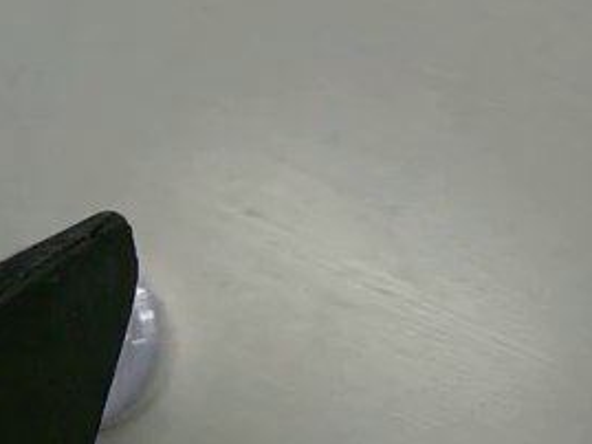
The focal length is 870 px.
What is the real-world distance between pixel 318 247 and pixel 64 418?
269 mm

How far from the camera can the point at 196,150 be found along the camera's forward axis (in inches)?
15.61

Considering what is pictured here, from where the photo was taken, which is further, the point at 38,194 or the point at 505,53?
the point at 505,53

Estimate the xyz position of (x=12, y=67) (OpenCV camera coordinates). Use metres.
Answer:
(-0.125, -0.070, 0.397)

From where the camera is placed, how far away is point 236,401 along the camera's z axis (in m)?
0.377

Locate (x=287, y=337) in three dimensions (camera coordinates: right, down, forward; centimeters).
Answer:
(-0.3, 4.9, 38.4)

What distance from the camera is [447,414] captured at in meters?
0.383

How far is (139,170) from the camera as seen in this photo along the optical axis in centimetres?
39.2

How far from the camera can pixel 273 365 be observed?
1.249 feet

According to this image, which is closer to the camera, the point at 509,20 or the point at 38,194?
the point at 38,194

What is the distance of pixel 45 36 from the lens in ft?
1.316

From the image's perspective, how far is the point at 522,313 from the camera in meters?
0.394

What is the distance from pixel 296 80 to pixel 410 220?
85mm

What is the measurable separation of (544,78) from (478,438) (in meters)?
0.176

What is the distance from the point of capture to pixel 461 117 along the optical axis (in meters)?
0.410

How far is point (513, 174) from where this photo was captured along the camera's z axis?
407 millimetres

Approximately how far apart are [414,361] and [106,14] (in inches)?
8.35

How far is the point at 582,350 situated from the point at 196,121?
206mm

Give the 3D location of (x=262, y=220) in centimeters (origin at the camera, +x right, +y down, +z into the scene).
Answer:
(-1.4, -0.1, 39.3)

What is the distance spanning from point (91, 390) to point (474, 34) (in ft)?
1.078
